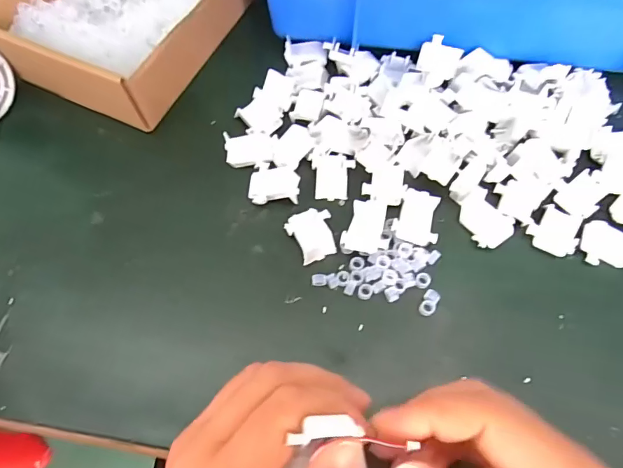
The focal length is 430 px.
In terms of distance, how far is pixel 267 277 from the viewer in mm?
277

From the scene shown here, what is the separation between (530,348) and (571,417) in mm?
41

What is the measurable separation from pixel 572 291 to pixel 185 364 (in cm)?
24.1

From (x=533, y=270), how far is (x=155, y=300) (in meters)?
0.240

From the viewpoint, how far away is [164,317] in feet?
0.881

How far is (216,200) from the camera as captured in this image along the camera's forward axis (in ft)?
0.996

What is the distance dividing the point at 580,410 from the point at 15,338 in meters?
0.334

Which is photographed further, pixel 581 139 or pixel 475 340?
pixel 581 139

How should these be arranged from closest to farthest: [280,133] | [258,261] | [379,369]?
[379,369], [258,261], [280,133]

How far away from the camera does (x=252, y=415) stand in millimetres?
173

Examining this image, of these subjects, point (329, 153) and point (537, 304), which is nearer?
point (537, 304)

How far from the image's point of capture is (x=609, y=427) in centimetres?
23.9

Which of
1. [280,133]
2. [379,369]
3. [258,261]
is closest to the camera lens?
[379,369]

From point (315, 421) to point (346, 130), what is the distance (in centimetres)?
20.4

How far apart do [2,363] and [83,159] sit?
0.530 ft

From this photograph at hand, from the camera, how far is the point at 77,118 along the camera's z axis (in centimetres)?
33.9

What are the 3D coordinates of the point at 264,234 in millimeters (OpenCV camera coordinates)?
(-32, 0, 291)

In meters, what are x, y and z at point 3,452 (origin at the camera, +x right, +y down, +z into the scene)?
(-0.599, 0.426, 0.841)

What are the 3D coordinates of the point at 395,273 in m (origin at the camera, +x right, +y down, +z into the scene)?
(0.053, 0.025, 0.272)

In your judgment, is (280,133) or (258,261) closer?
(258,261)

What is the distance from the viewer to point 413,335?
263 millimetres

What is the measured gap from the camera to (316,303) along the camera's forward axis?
0.270 metres

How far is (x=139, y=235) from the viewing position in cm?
29.1
